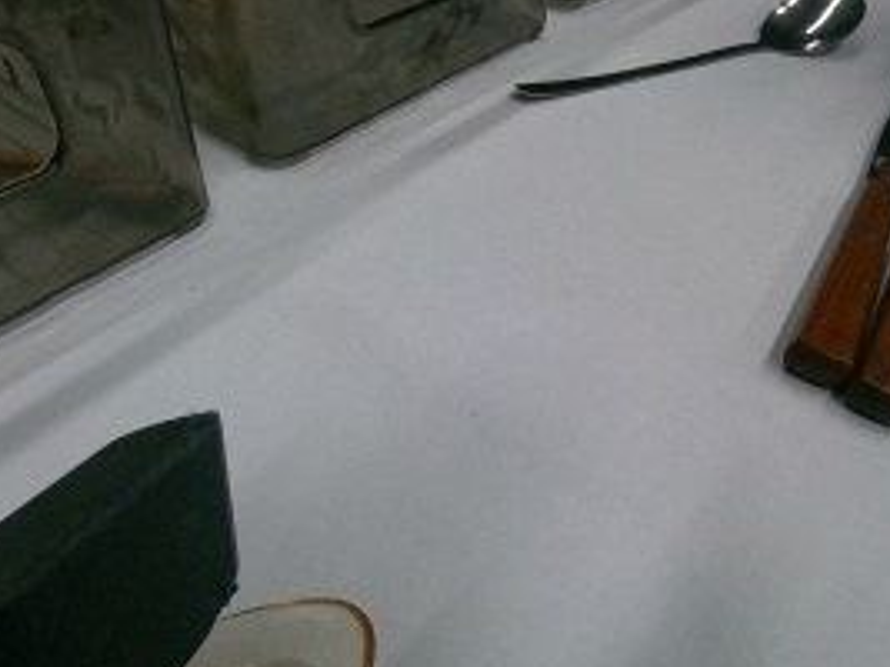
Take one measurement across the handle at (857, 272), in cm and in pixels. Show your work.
True size: about 1.4 cm
Endpoints: (832, 260), (880, 283)
Size in pixels = sqrt((880 - 832)^2 + (283 - 260)^2) = 53 px
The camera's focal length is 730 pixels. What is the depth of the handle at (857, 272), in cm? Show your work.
Depth = focal length * true size / size in pixels = 730 * 1.4 / 53 = 19.3 cm
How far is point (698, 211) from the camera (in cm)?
23.1
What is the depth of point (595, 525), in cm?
15.3
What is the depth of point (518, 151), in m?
0.24
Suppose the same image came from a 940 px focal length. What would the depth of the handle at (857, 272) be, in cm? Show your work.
Depth = focal length * true size / size in pixels = 940 * 1.4 / 53 = 24.8 cm
